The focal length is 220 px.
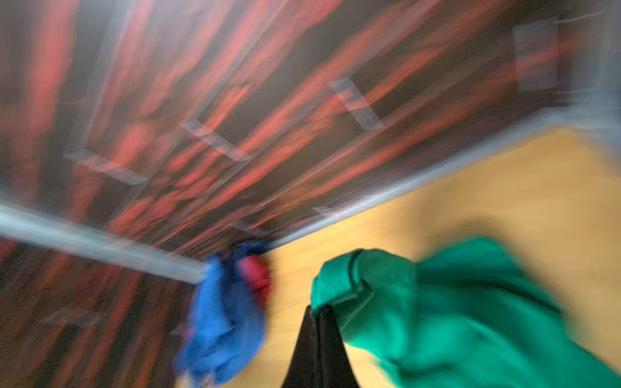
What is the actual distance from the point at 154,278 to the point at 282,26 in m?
0.921

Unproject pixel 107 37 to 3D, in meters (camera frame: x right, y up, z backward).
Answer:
(-0.258, 0.181, -0.275)

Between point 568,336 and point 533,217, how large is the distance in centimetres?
13.4

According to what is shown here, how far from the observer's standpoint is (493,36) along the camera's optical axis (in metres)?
0.269

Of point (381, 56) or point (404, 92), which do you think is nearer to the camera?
point (381, 56)

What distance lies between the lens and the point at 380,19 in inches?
10.13

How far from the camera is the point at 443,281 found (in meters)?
0.318

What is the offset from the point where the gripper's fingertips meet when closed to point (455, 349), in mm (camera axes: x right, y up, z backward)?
(176, -129, -167)

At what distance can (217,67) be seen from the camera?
298mm

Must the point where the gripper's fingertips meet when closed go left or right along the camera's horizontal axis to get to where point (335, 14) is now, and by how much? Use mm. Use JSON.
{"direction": "right", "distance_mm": 30}

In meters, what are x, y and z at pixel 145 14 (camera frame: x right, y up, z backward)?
(-0.195, 0.194, -0.255)

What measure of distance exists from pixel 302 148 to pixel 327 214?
0.699ft

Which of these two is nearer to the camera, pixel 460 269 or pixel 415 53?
pixel 415 53

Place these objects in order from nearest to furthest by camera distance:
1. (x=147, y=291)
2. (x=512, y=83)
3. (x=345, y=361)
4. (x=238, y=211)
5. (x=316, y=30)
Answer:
1. (x=345, y=361)
2. (x=316, y=30)
3. (x=512, y=83)
4. (x=238, y=211)
5. (x=147, y=291)

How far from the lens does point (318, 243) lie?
54.1cm

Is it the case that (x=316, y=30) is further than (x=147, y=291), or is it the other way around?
(x=147, y=291)

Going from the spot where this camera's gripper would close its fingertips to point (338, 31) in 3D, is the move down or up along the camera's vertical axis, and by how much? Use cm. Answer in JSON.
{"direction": "up", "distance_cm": 23.2}

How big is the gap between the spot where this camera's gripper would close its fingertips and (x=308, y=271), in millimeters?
450

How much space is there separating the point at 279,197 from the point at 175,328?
67.4cm

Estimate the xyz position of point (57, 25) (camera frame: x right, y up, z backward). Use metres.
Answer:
(-0.311, 0.189, -0.266)

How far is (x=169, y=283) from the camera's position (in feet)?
2.738

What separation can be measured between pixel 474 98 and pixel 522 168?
12.6 centimetres

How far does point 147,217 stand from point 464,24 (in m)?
0.773

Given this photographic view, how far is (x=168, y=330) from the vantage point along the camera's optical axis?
30.43 inches

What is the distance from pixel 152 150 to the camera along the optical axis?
0.416 meters

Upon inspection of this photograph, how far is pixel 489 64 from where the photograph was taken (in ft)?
0.959

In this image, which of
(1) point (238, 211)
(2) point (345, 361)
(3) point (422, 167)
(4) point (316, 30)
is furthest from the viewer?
(1) point (238, 211)
